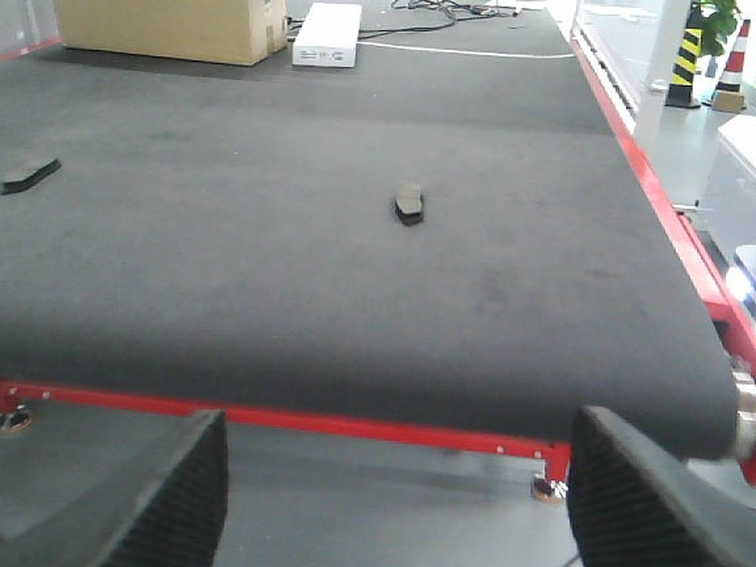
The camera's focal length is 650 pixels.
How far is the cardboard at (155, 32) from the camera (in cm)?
145.9
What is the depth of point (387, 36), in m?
1.82
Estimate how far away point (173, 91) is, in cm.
125.2
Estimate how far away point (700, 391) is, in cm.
59.9
